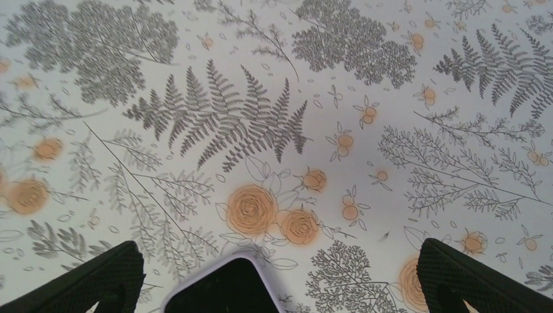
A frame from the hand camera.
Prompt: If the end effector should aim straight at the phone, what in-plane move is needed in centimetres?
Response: 3.8 cm left; 9.6 cm down.

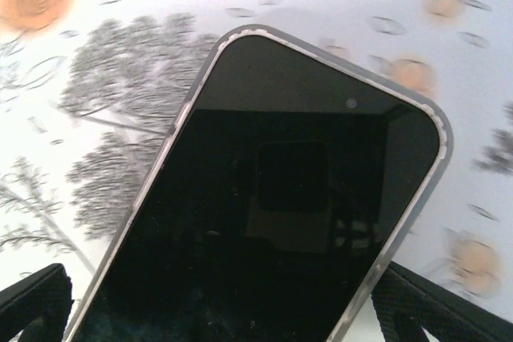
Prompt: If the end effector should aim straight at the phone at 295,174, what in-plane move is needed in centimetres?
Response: 2.1 cm right; 3.2 cm up.

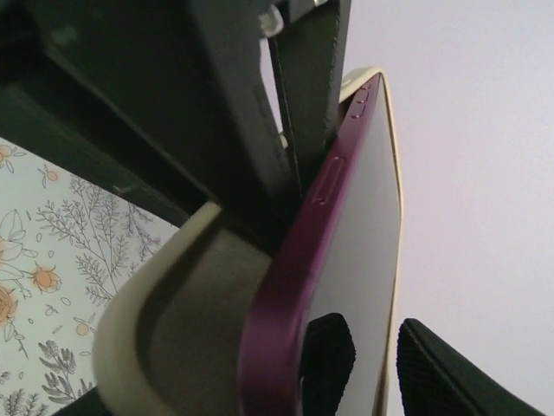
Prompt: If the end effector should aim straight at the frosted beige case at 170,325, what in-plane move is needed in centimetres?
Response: 2.0 cm left; 3.2 cm up.

